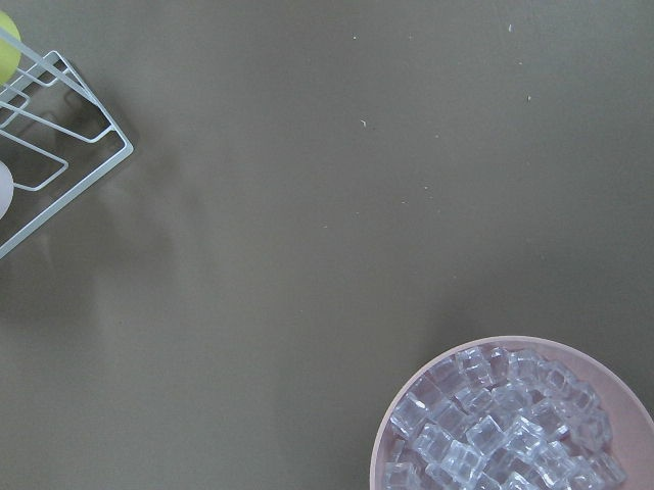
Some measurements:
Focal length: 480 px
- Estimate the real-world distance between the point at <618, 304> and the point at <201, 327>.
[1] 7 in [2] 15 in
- 2
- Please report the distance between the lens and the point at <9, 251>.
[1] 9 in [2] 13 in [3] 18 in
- 3
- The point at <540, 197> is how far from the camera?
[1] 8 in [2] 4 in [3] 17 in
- 3
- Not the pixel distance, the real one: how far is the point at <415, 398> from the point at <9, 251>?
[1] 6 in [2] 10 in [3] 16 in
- 3
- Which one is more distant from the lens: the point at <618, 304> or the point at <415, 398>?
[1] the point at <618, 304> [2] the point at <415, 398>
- 1
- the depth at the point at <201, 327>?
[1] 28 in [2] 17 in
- 2
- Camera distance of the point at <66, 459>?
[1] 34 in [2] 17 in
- 2
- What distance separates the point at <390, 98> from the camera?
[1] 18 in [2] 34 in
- 1
